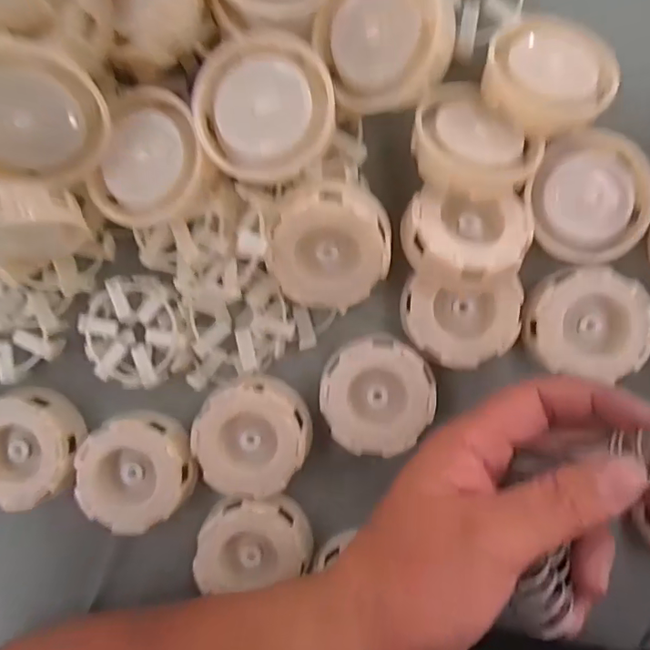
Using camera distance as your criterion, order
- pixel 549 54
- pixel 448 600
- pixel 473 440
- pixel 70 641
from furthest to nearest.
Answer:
pixel 70 641 → pixel 549 54 → pixel 473 440 → pixel 448 600

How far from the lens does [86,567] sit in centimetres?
31.1

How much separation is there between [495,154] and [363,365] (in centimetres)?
12.7

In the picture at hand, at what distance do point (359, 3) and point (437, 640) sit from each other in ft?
0.84

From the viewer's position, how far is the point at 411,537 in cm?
18.5

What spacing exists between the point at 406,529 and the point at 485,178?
0.540 ft

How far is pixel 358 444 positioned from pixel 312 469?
3.6cm

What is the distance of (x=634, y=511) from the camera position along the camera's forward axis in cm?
28.1

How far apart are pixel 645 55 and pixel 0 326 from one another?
0.43 metres

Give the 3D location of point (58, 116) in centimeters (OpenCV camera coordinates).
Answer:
(-11.4, -9.0, 22.2)

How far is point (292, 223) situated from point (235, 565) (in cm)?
19.1

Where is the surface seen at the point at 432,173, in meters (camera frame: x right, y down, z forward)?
(0.053, -0.075, 0.245)

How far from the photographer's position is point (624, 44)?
12.83 inches

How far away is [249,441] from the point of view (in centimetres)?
28.6

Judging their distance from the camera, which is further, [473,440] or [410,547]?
[473,440]

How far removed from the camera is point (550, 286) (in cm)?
26.3

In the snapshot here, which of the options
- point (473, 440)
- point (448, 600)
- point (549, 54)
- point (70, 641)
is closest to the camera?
point (448, 600)

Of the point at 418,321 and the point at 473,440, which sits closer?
the point at 473,440

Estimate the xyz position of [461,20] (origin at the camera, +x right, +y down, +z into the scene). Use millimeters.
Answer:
(71, -159, 255)

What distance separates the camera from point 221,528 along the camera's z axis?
11.26 inches

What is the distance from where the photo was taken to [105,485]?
0.29 metres

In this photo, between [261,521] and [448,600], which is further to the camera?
[261,521]

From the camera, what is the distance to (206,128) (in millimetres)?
236
